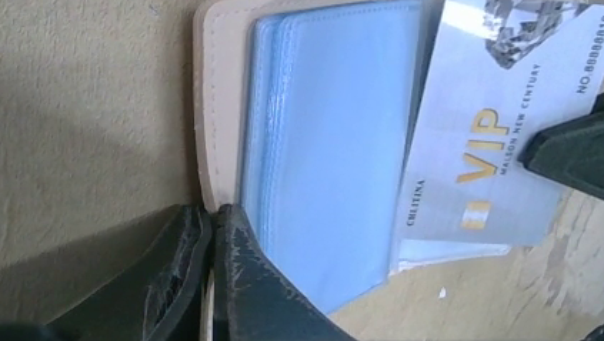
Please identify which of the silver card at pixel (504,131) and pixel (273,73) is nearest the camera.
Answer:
Pixel (273,73)
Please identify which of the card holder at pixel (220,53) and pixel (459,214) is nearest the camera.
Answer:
The card holder at pixel (220,53)
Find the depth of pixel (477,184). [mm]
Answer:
204mm
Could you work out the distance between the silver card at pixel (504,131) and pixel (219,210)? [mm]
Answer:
103mm
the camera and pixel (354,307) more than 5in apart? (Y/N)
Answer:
Y
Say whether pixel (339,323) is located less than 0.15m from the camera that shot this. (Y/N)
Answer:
N
